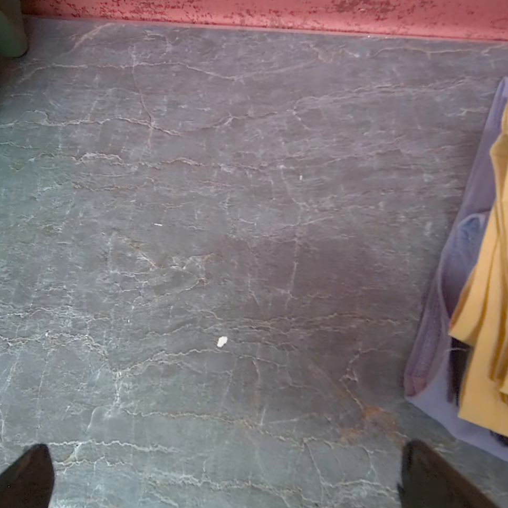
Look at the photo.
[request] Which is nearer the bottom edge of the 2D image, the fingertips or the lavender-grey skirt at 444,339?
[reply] the fingertips
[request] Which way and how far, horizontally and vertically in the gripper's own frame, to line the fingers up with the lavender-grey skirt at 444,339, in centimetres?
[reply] right 12.0 centimetres / down 3.2 centimetres
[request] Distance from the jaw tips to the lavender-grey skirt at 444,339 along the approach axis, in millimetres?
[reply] 94 millimetres
